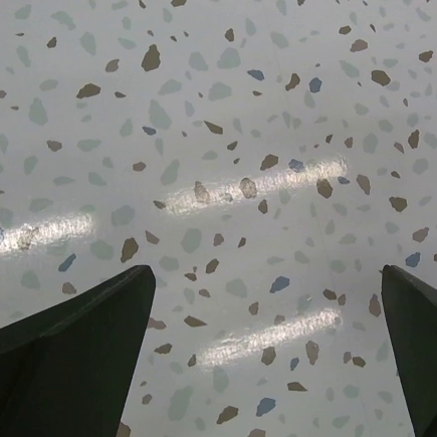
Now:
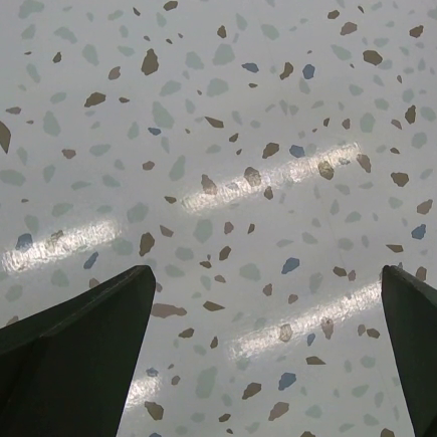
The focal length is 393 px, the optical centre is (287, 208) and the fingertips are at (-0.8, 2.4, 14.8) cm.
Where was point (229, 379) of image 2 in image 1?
[205, 401]
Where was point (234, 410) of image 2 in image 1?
[207, 435]
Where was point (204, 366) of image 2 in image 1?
[179, 385]
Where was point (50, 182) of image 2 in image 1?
[31, 174]
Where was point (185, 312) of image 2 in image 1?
[164, 326]
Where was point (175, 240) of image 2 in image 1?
[160, 248]
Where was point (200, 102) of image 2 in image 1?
[200, 106]
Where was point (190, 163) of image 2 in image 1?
[184, 168]
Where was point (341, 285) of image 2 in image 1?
[330, 309]
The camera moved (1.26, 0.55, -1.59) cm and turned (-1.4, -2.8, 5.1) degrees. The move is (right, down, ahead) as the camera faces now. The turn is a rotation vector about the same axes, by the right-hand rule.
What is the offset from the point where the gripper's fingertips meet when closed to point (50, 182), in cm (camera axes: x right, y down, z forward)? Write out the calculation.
In image 1: (31, 174)
Lens distortion: small
With the camera's turn undone = (31, 174) rotated by (1.4, 2.8, -5.1) degrees = (55, 187)
Parallax in x = 55 − 50 = 5 px, too small to triangulate
Estimated depth ≈ 32.6 cm
Right of the camera ≈ -19.9 cm
Down from the camera ≈ -2.2 cm
Offset = (right, down, depth) − fingertips = (-19.9, -2.2, 32.6) − (-0.8, 2.4, 14.8) = (-19.1, -4.6, 17.8) cm
If I closed now, would that point be between the fingertips? no
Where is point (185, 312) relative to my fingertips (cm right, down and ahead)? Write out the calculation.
In image 1: (164, 326)
Lens distortion: small
With the camera's turn undone = (164, 326) rotated by (1.4, 2.8, -5.1) degrees = (196, 324)
Parallax in y = 324 − 312 = 12 px
Pixels from centre = 324 − 208 = 116 px
Depth = (focal length × move down − pixels from centre × move ahead) / parallax = (393 × 0.55 − 116 × (-1.59)) / 12 = (216.15 − (-184.44)) / 12 = 400.59 / 12 = 33.4 cm
Right of the camera = (x − centre x) × depth / focal length = (185 − 287) × 33.4 / 393 = -8.7 cm
Down from the camera = (y − centre y) × depth / focal length = (312 − 208) × 33.4 / 393 = 8.8 cm
Offset = (right, down, depth) − fingertips = (-8.7, 8.8, 33.4) − (-0.8, 2.4, 14.8) = (-7.9, 6.4, 18.6) cm
If I closed now, would that point be between the fingertips? no
